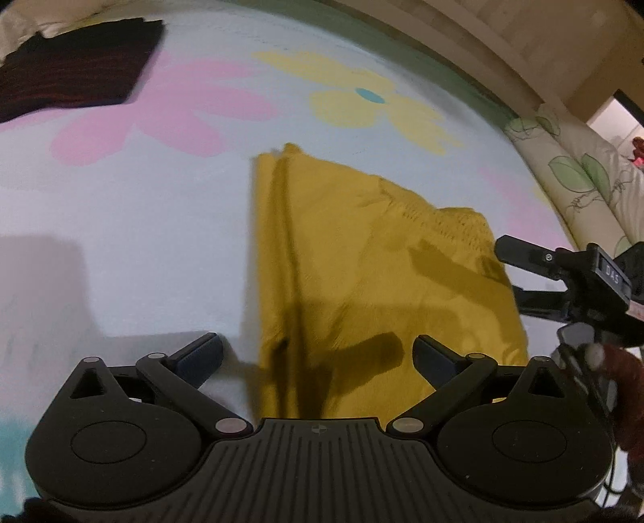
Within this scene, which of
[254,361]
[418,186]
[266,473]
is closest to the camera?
[266,473]

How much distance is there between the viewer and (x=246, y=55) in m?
0.286

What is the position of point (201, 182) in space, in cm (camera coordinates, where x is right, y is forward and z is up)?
(-7.5, 16.9, 5.5)

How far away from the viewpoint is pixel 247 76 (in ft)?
0.848

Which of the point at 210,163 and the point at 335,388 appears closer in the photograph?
the point at 335,388

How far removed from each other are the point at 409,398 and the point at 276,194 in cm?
14.7

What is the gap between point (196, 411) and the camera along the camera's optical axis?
0.065m

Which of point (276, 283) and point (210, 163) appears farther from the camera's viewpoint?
point (210, 163)

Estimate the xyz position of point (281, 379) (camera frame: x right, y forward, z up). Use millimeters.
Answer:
(-18, 131, -50)

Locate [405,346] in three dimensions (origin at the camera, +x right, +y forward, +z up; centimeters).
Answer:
(4.9, 16.5, -4.3)

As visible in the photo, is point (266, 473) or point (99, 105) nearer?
point (266, 473)

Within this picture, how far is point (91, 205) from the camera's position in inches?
5.09

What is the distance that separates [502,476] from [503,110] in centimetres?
120.7

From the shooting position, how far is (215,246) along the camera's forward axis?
6.00 inches

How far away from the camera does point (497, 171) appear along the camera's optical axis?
428 mm

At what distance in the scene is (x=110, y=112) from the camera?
0.166 meters

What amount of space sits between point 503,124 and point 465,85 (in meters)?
0.179

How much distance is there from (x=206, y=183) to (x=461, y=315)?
18.8 cm

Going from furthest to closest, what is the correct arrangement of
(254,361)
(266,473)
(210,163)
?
(210,163), (254,361), (266,473)

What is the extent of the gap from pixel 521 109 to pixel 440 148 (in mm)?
911

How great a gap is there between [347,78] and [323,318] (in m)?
0.360

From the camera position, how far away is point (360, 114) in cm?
30.4

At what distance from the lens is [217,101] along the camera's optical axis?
218 mm
